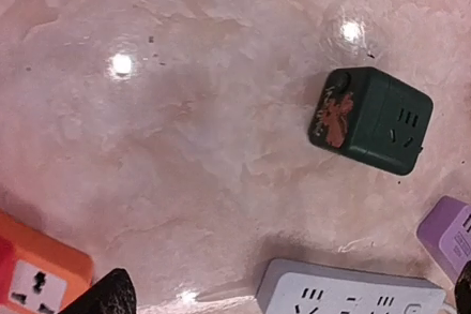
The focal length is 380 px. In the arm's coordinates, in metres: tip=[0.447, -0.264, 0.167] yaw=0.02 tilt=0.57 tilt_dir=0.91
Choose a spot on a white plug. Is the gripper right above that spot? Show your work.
White plug: at (300, 293)
Spot straight below the gripper: (202, 178)
Error right in the picture ≈ 0.057 m
Error up in the picture ≈ -0.083 m
Picture right, in the arm's axes = (cos(yaw), sin(yaw)) = (cos(0.02), sin(0.02)) = (1.000, 0.020)
Picture up, in the arm's axes = (-sin(yaw), cos(yaw)) = (-0.020, 1.000)
Move = error right × picture right + error up × picture up = 0.057 × (1.000, 0.020) + (-0.083) × (-0.020, 1.000) = (0.059, -0.082) m
New position = tip + move = (0.447, -0.264) + (0.059, -0.082) = (0.506, -0.346) m
Length of the move = √(0.059² + (-0.082)²) = 0.101 m
Lined up (within 0.02 m)? 0.101 ≥ 0.02, so no
